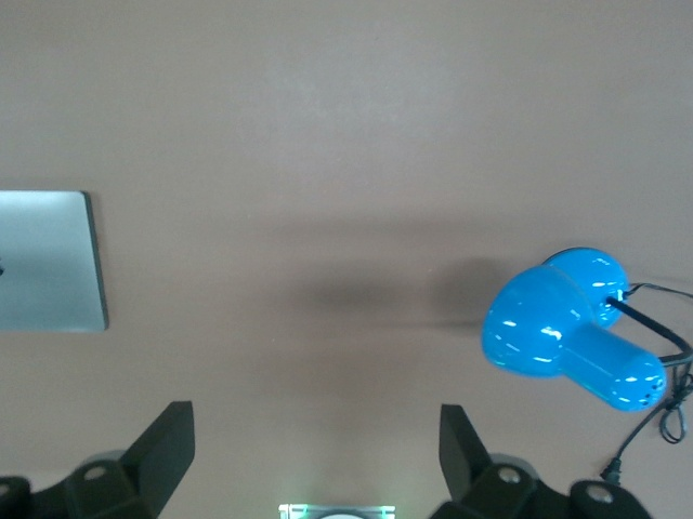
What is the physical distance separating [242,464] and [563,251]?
0.608 metres

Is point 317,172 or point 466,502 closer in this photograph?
point 466,502

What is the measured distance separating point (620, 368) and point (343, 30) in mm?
483

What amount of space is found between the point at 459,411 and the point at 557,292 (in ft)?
0.951

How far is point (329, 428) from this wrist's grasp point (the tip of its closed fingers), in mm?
551

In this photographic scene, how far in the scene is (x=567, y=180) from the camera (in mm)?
568

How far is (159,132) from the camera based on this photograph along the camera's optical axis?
1.860 ft

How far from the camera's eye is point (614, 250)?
590mm

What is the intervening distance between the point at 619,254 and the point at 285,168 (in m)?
0.488

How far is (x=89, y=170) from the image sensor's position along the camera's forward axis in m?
0.581

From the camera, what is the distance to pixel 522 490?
0.321 feet

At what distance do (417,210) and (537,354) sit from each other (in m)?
0.272

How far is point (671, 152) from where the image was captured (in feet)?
1.822

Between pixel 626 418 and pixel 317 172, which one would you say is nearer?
pixel 317 172

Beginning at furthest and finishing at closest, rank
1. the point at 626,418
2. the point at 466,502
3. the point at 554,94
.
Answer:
the point at 626,418 > the point at 554,94 > the point at 466,502

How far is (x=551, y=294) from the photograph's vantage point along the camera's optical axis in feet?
1.252

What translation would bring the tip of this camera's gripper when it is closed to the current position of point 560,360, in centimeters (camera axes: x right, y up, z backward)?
(19.5, -2.7, -19.9)

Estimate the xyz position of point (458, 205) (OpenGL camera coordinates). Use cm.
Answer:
(15.2, 7.7, -58.1)

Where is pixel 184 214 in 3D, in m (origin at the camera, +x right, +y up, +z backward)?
(-0.234, 0.066, -0.594)

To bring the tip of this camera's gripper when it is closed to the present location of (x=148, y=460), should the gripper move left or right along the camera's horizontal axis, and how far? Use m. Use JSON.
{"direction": "left", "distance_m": 0.045}

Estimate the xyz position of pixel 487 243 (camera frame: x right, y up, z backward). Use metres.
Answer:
(0.196, 0.025, -0.593)

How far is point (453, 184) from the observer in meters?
0.574

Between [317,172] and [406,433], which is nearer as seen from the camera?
[317,172]

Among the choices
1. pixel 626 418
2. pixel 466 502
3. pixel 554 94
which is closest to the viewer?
pixel 466 502

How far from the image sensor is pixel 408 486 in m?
0.696

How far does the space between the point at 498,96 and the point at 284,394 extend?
1.745 ft

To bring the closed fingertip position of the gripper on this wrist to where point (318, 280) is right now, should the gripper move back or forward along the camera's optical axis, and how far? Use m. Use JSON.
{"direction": "forward", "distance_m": 0.449}
